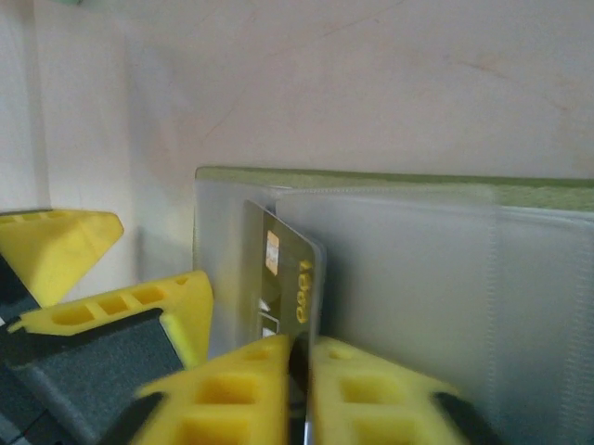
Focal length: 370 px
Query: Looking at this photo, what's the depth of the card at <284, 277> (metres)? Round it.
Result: 0.11 metres.
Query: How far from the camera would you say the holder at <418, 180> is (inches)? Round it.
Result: The camera is 3 inches from the holder at <418, 180>.
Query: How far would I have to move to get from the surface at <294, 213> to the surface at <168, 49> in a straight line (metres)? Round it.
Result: About 0.12 metres.
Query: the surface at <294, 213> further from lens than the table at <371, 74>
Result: yep
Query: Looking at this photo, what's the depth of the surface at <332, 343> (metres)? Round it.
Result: 0.08 metres or so.
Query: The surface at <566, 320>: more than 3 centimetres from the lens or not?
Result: yep
